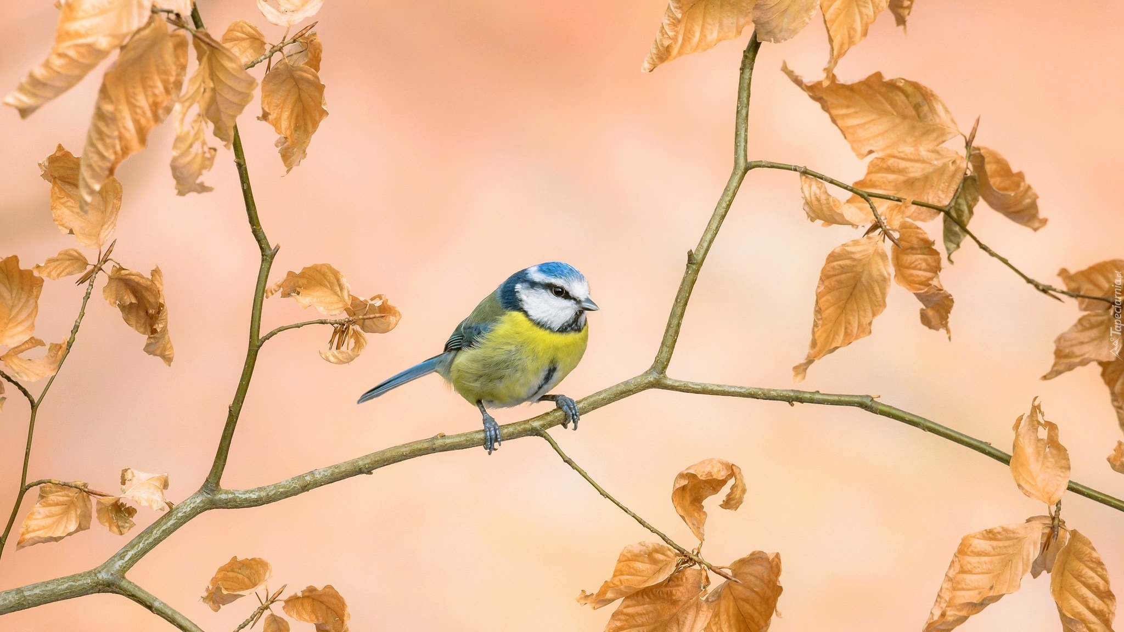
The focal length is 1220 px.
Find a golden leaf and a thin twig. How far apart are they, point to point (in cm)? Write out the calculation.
Golden leaf: at (131, 102), depth ≈ 46.9 cm
Thin twig: at (633, 514), depth ≈ 57.0 cm
Gap in the image plane ≈ 26.5 cm
Depth gap = 57.0 − 46.9 = 10.1 cm
Total distance = √(gap in the image plane² + depth gap²) = √(26.5² + 10.1²) = 28.4 cm
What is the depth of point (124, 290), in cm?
58.9
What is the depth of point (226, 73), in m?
0.490
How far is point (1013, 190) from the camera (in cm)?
57.8
